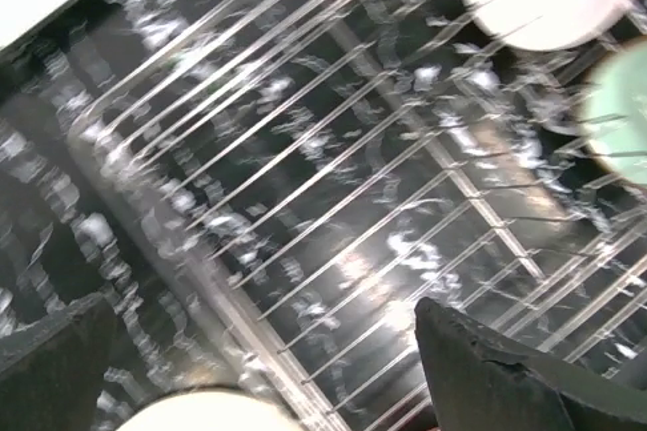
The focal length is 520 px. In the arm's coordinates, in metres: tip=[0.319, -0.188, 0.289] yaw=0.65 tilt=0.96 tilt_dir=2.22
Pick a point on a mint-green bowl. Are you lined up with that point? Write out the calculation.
Mint-green bowl: pixel (646, 85)
Going straight down, the gripper lands at: (267, 293)
Gap right in the image ≈ 0.293 m
Gap up in the image ≈ 0.166 m
Image right, in the arm's axes = (cos(yaw), sin(yaw)) = (cos(0.65), sin(0.65)) = (0.796, 0.605)
Image up, in the arm's axes = (-sin(yaw), cos(yaw)) = (-0.605, 0.796)
Move = gap right × image right + gap up × image up = 0.293 × (0.796, 0.605) + 0.166 × (-0.605, 0.796) = (0.133, 0.309) m
Goal = tip + move = (0.319, -0.188) + (0.133, 0.309) = (0.452, 0.121) m
Length of the move = √(0.133² + 0.309²) = 0.336 m
Lined up (within 0.02 m)? 0.336 ≥ 0.02, so no
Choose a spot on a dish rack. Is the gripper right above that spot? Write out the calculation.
Dish rack: pixel (332, 156)
Going straight down, the gripper lands at: (267, 293)
Gap right in the image ≈ 0.052 m
Gap up in the image ≈ 0.115 m
Image right, in the arm's axes = (cos(yaw), sin(yaw)) = (cos(0.65), sin(0.65)) = (0.796, 0.605)
Image up, in the arm's axes = (-sin(yaw), cos(yaw)) = (-0.605, 0.796)
Move = gap right × image right + gap up × image up = 0.052 × (0.796, 0.605) + 0.115 × (-0.605, 0.796) = (-0.028, 0.123) m
Goal = tip + move = (0.319, -0.188) + (-0.028, 0.123) = (0.291, -0.065) m
Length of the move = √((-0.028)² + 0.123²) = 0.126 m
Lined up (within 0.02 m)? 0.126 ≥ 0.02, so no
